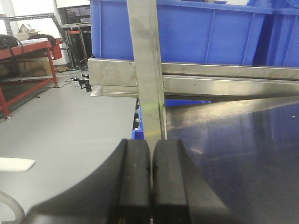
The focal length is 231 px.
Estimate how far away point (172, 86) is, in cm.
57.8
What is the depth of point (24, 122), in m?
2.711
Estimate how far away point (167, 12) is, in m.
0.589
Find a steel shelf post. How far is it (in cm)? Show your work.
Pixel: (148, 70)
Edge pixels: (137, 78), (161, 75)
Size in the image = sqrt((161 - 137)^2 + (78 - 75)^2) = 24 px
Actual size ≈ 6.0 cm
Distance from the camera = focal length * actual size / size in the image = 231 * 6.0 / 24 = 57.8 cm
